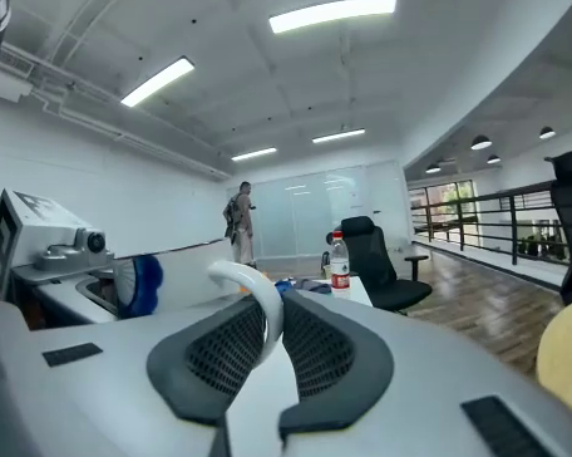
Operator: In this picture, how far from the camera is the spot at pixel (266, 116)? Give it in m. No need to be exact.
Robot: About 4.27 m
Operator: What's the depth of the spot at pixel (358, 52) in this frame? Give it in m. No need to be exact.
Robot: About 2.35 m
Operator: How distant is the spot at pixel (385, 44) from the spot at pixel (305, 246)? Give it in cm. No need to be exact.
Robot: About 493 cm
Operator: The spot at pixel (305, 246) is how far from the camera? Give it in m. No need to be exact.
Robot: About 5.33 m
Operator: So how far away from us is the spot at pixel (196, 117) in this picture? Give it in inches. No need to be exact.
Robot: About 149 in
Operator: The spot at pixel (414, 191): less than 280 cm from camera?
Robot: No
